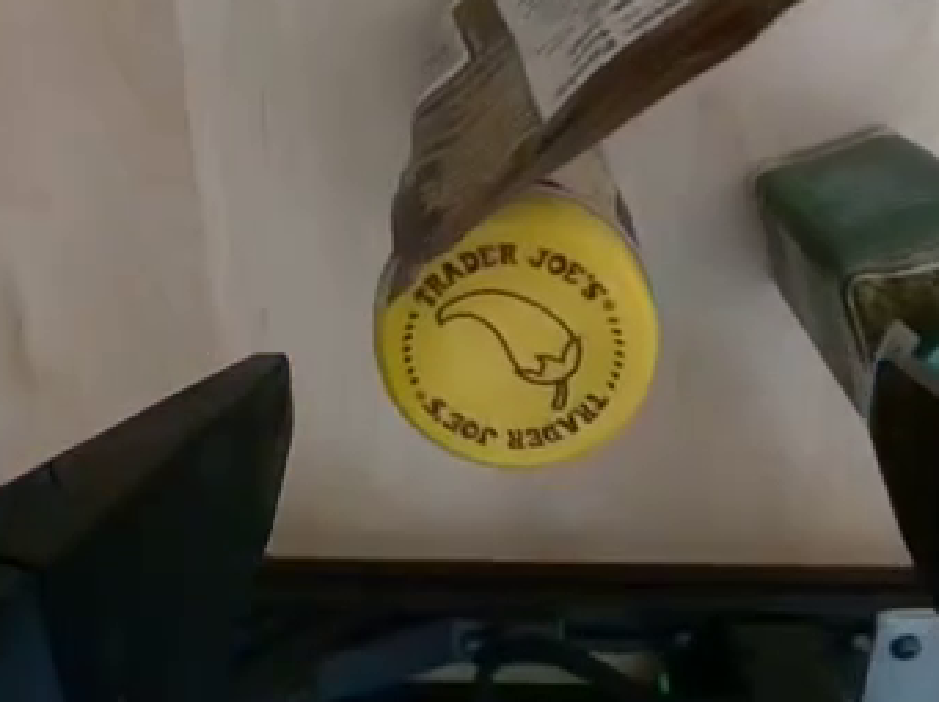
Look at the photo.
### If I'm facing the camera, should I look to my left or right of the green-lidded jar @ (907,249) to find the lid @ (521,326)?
right

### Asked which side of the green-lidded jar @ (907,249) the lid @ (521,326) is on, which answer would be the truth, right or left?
left

